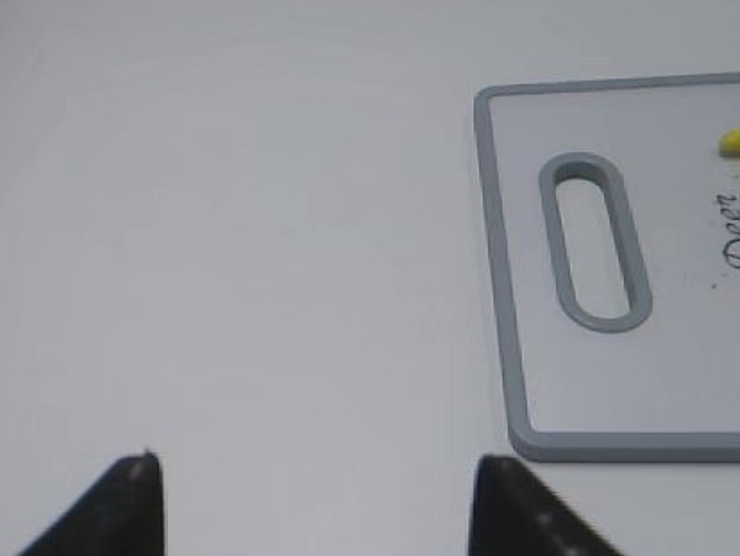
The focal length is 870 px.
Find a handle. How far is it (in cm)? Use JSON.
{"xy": [567, 167], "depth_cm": 45.4}
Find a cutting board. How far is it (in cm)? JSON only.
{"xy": [717, 349], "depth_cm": 37.7}
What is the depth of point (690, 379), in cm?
36.9
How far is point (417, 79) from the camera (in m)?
0.518
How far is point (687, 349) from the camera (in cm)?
37.8
